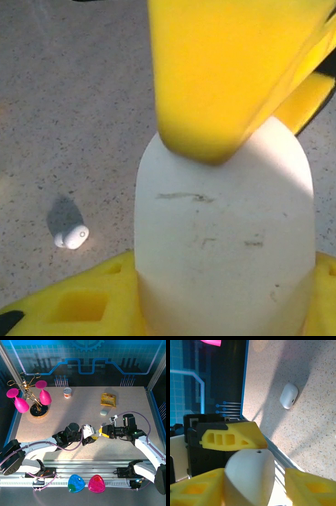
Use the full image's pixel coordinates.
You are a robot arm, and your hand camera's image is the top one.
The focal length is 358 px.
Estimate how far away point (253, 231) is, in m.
0.07
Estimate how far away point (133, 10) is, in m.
0.54
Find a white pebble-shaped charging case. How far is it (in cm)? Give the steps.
Position in the image: (222, 247)
Opposite edges: (134, 245), (314, 240)
Span in the image = sqrt((314 - 134)^2 + (245 - 240)^2) = 180 px
Physical span: about 3.8 cm
Depth = focal length * physical span / span in the image = 358 * 3.8 / 180 = 7.6 cm
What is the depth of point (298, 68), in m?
0.07
